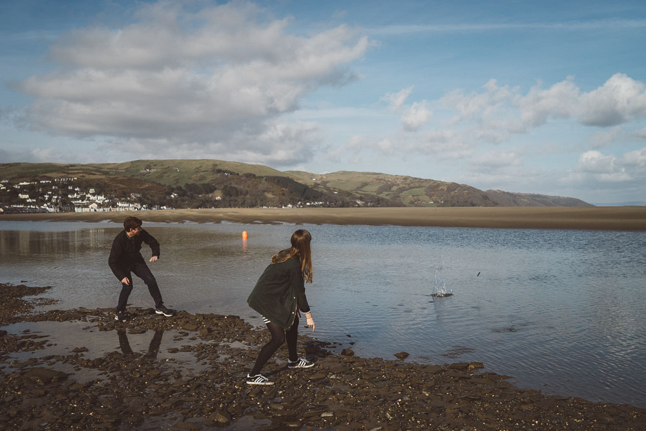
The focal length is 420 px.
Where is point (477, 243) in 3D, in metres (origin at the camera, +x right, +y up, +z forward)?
(10.80, -1.94, 29.62)

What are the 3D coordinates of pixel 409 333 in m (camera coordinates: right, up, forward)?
(1.92, -2.61, 9.37)

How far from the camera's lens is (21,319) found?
10297mm

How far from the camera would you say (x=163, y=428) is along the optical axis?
206 inches

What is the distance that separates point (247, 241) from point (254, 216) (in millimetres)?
40540

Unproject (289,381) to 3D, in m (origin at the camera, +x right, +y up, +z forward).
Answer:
(-0.53, -2.66, 6.79)

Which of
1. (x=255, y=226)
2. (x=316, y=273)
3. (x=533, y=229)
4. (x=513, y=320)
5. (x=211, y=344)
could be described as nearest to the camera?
(x=211, y=344)

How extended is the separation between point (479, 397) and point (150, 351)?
19.3ft

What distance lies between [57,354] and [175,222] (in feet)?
195

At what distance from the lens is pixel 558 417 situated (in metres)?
5.46

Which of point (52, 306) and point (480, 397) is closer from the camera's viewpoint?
point (480, 397)

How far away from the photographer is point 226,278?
632 inches

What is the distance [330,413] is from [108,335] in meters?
5.83

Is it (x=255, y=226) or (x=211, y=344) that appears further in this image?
(x=255, y=226)

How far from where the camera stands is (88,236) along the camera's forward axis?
37.8 m

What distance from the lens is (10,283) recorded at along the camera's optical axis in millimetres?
15141

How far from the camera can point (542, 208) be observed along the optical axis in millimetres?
65938

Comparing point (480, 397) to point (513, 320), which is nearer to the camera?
point (480, 397)

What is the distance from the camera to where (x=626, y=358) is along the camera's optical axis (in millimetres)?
7809

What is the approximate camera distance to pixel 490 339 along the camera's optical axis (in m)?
8.95

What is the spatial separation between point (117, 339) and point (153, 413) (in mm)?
3810

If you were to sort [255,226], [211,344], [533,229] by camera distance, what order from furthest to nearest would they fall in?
[255,226] → [533,229] → [211,344]

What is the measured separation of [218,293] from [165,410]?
25.8 feet
